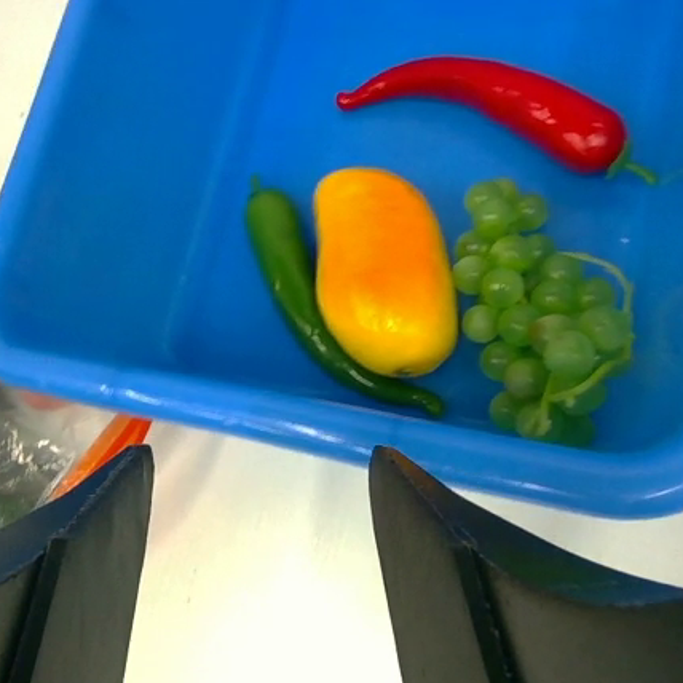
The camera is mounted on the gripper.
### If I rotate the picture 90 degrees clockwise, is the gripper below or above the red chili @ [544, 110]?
above

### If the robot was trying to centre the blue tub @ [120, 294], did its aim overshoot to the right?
yes

